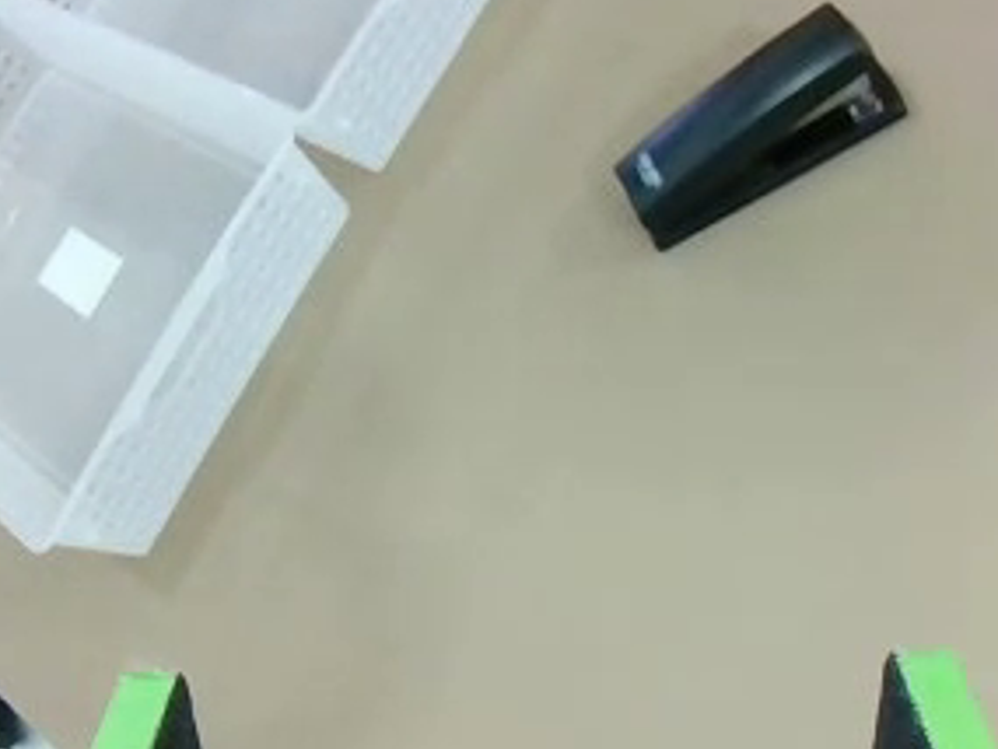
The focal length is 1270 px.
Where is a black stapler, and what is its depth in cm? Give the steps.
Pixel: (810, 96)
Opposite edges: (629, 192), (873, 55)
Size in pixels = √((873 − 629)² + (192 − 55)²) = 280 px
Physical size ≈ 11.0 cm
Distance = focal length × physical size / size in pixels = 1270 × 11.0 / 280 = 49.9 cm
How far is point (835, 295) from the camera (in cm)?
49.1
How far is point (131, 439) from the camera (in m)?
0.524
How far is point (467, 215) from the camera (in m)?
0.570
